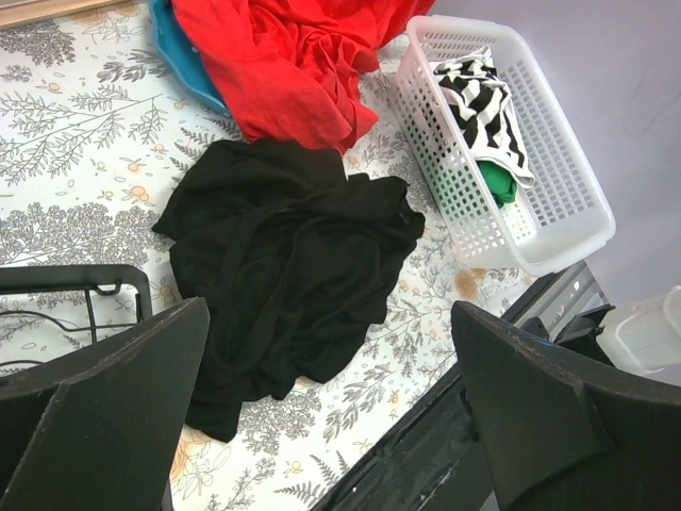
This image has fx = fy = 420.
the spot at x=528, y=399 depth estimate = 92 millimetres
camera range to the spot at x=333, y=412 = 405 millimetres
measured distance the spot at x=72, y=272 to the spot at x=670, y=252 = 758 millimetres
the spot at x=187, y=132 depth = 421 millimetres
the spot at x=72, y=272 depth estimate = 276 millimetres
the spot at x=519, y=392 z distance from camera = 95 millimetres
measured depth of the spot at x=670, y=252 = 614 millimetres
